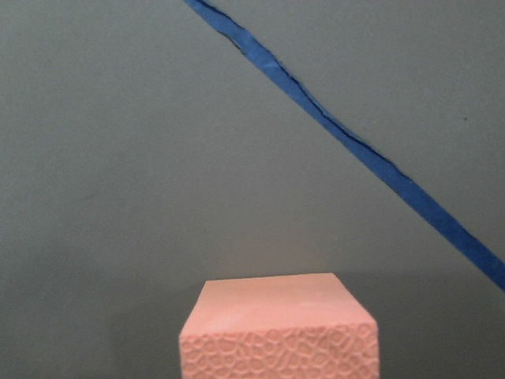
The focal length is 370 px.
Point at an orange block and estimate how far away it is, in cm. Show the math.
Location: (286, 327)
Edge pixels: (184, 326), (376, 326)
Size in pixels = 376 − 184 = 192 px
Actual size ≈ 6.1 cm
Depth = focal length × actual size / size in pixels = 370 × 6.1 / 192 = 11.8 cm
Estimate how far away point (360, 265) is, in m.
0.173
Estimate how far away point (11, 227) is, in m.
0.173
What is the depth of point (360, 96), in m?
0.173
